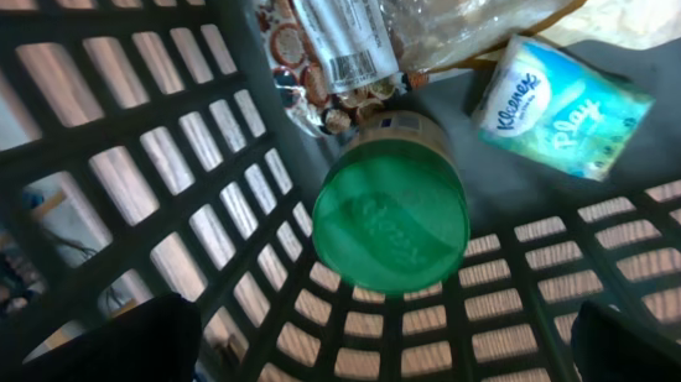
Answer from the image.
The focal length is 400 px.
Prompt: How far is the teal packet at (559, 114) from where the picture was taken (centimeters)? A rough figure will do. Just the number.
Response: 20

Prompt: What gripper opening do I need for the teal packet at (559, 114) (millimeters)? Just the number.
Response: 50

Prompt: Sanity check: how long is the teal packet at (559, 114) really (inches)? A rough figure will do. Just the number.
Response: 3

